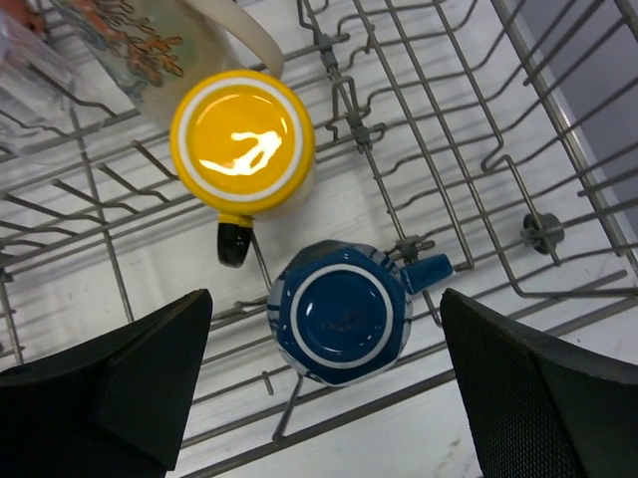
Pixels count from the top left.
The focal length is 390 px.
If the arm swaps the places of the yellow mug @ (242,134) and the dark blue mug @ (344,324), which way does the dark blue mug @ (344,324) travel in the image, left or right?
[A] right
[B] left
-> [B]
If the photo is rotated 180 degrees, on which side of the dark blue mug @ (344,324) does the yellow mug @ (242,134) appear, right or left?
[A] left
[B] right
-> [B]
Would a line sliding down from the top of the photo reach the yellow mug @ (242,134) before the dark blue mug @ (344,324)?
[A] yes
[B] no
-> [A]
